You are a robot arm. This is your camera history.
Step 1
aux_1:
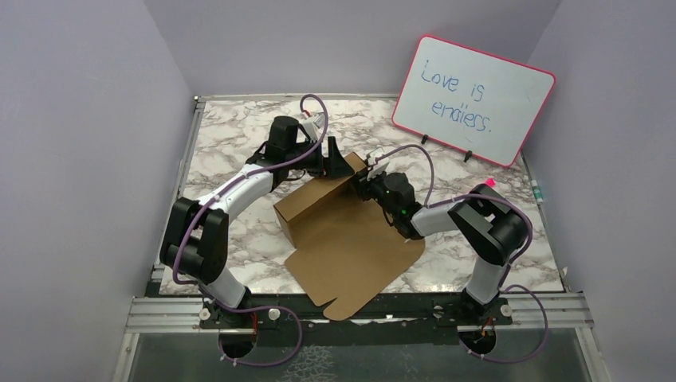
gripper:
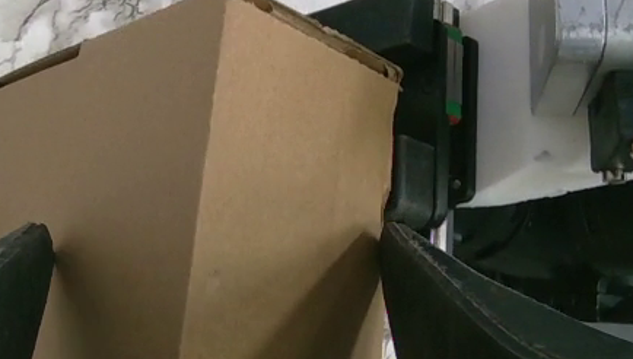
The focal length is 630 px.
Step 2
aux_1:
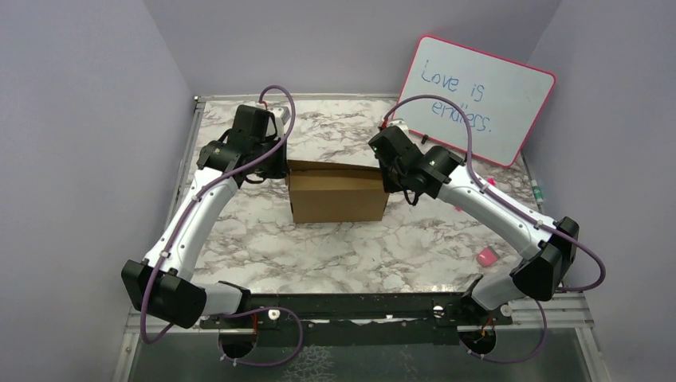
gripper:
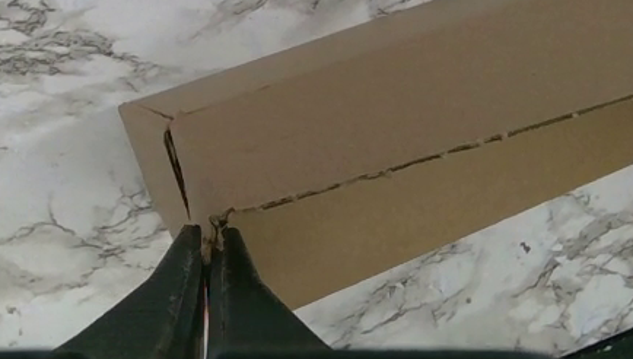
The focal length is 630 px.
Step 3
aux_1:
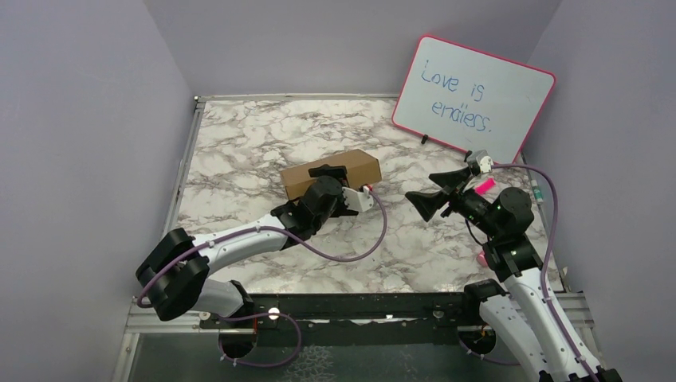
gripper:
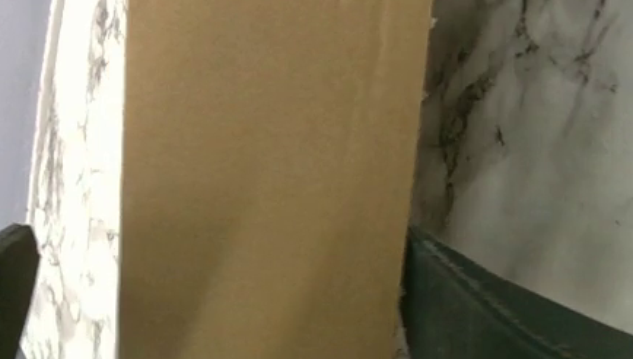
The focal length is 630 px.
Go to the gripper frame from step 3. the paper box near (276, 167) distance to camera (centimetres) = 13.0
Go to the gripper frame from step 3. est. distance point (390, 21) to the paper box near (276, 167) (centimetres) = 3.7
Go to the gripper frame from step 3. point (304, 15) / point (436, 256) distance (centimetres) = 5.3
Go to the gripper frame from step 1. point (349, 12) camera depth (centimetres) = 18.7
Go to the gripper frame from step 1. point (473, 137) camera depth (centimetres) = 18.1
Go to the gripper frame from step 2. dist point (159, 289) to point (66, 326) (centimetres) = 28.9
